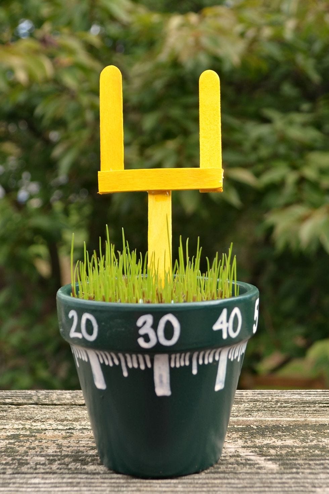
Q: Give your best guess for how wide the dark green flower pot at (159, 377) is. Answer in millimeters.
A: 78 mm
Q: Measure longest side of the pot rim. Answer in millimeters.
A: 90 mm
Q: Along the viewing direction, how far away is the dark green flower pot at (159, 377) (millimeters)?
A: 345 mm
